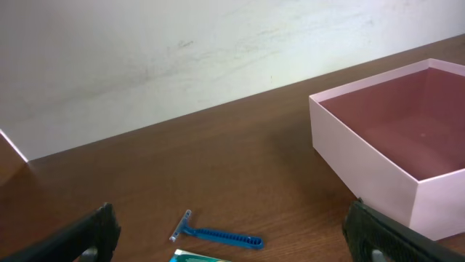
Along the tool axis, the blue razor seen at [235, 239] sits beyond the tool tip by 12.0 centimeters.
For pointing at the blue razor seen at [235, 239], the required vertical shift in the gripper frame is down.
